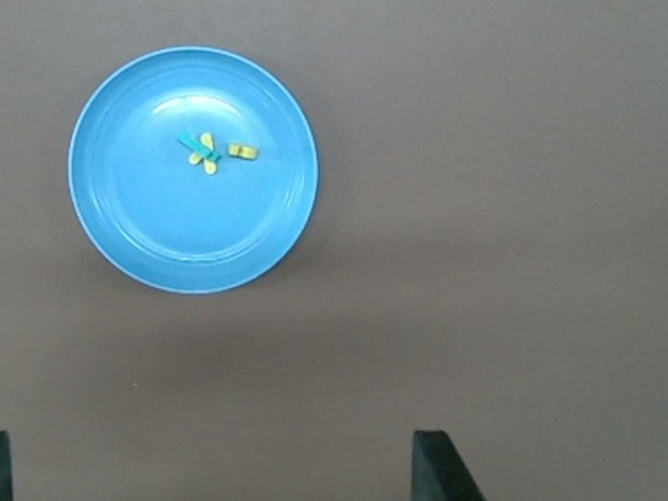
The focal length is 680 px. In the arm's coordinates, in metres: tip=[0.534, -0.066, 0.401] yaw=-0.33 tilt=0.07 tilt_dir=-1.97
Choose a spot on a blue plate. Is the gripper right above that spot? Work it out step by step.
Blue plate: pixel (183, 229)
Going straight down, the gripper lands at: (247, 186)
Offset right in the picture ≈ -0.053 m
Offset up in the picture ≈ -0.035 m
Picture right, in the arm's axes = (cos(yaw), sin(yaw)) = (cos(-0.33), sin(-0.33)) = (0.946, -0.324)
Picture up, in the arm's axes = (-sin(yaw), cos(yaw)) = (0.324, 0.946)
Move = offset right × picture right + offset up × picture up = -0.053 × (0.946, -0.324) + (-0.035) × (0.324, 0.946) = (-0.061, -0.016) m
Target = tip + move = (0.534, -0.066) + (-0.061, -0.016) = (0.473, -0.082) m
Distance to move = √((-0.061)² + (-0.016)²) = 0.063 m
Lined up (within 0.02 m)? 0.063 ≥ 0.02, so no
